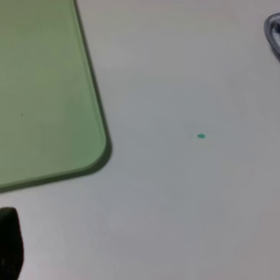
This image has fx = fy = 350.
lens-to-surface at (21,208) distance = 0.349 m
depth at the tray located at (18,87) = 0.419 m
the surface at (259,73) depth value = 0.453 m
